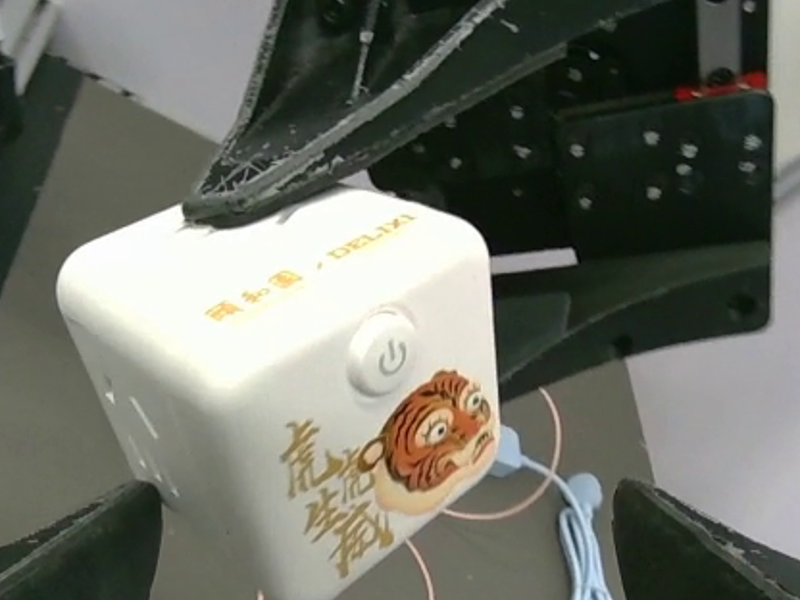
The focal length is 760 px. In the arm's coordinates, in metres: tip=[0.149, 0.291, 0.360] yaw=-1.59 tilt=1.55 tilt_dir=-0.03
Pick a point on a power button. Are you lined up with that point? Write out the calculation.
Power button: pixel (381, 347)
Where the gripper would land if lowered vertically: (386, 504)
Offset right in the image ≈ -0.029 m
Offset up in the image ≈ -0.004 m
Image right, in the arm's axes = (cos(yaw), sin(yaw)) = (cos(-1.59), sin(-1.59)) = (-0.019, -1.000)
Image up, in the arm's axes = (-sin(yaw), cos(yaw)) = (1.000, -0.019)
Move = offset right · image right + offset up · image up = -0.029 · (-0.019, -1.000) + (-0.004) · (1.000, -0.019) = (-0.003, 0.029) m
Goal = tip + move = (0.149, 0.291) + (-0.003, 0.029) = (0.146, 0.320) m
Distance to move = √((-0.003)² + 0.029²) = 0.029 m
Lined up (within 0.02 m)? 0.029 ≥ 0.02, so no
